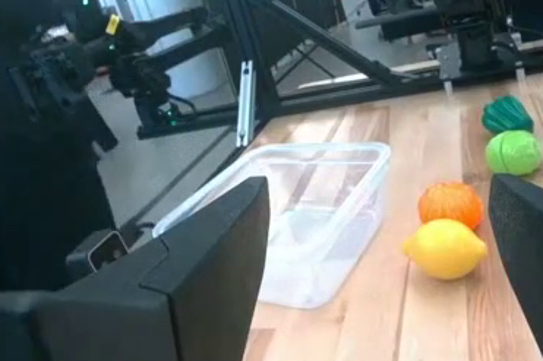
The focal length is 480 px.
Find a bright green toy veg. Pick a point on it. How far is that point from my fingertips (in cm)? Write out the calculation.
Where the fingertips would meet: at (381, 192), depth ≈ 10.9 cm
Bright green toy veg: at (514, 151), depth ≈ 44.9 cm
Forward = object depth − fingertip depth = 44.9 − 10.9 = 34.0 cm
Right of the fingertips ≈ 15.9 cm
Down from the fingertips ≈ 1.9 cm
Straight-line distance = √(forward² + right² + down²) = √(34.0² + 15.9² + 1.9²) = 37.6 cm
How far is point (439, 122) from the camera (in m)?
0.638
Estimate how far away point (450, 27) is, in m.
0.722
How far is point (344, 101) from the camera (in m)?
0.803
